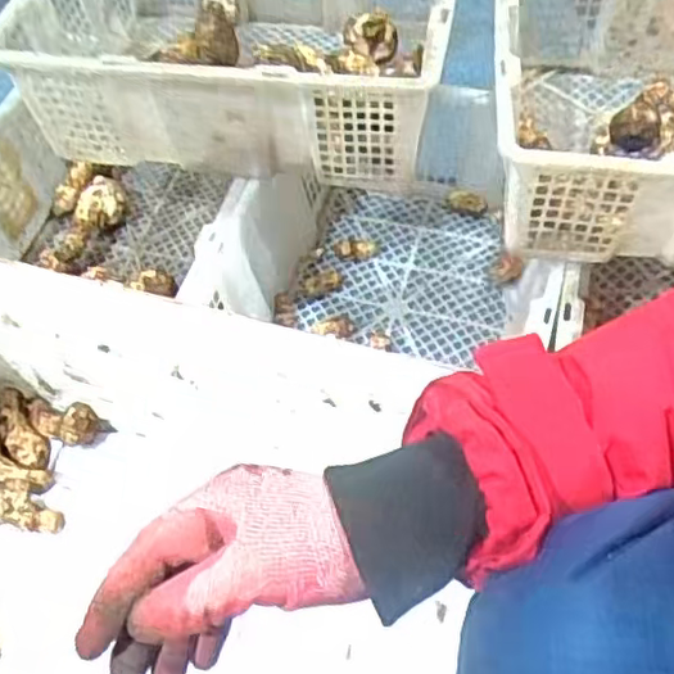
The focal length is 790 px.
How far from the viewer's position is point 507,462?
1.074 ft

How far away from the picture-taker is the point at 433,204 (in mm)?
1048

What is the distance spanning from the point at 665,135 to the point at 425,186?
0.328 meters

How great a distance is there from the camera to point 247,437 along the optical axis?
0.694m

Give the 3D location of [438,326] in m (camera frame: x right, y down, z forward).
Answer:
(0.121, -0.013, 0.943)

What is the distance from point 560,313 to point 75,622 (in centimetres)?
53.0

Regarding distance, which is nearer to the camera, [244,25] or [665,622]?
[665,622]

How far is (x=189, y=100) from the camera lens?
79.6 cm

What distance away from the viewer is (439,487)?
0.336 m

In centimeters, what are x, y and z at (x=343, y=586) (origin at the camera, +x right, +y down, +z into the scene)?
(0.3, 10.2, 33.2)

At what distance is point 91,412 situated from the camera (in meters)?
0.779

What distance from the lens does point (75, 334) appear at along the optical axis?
2.225 ft

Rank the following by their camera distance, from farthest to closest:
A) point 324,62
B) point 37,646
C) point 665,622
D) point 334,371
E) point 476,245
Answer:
point 476,245 → point 324,62 → point 37,646 → point 334,371 → point 665,622

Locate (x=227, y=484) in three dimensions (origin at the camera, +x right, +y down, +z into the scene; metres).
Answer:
(-0.048, 0.065, 0.355)

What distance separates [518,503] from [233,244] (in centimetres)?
57.4

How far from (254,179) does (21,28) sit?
297 millimetres

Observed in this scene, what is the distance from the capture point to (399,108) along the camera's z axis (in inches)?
29.83

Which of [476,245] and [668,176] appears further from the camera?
[476,245]

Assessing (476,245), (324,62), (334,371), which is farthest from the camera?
(476,245)

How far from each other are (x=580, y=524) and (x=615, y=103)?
2.333 ft

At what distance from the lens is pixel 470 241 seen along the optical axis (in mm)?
1009

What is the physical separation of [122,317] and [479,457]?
40.3 centimetres
